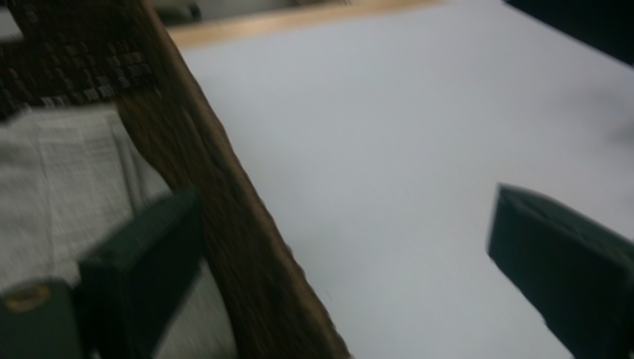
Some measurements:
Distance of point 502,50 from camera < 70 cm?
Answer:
Yes
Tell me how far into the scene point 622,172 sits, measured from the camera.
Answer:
About 32.2 cm
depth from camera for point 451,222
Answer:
About 26.7 cm
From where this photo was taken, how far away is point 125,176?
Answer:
About 22.1 cm
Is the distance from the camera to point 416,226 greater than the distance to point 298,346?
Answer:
Yes
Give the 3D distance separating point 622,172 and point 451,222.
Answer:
About 20.8 cm
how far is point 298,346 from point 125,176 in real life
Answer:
About 17.8 cm
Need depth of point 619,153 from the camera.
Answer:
About 34.1 cm
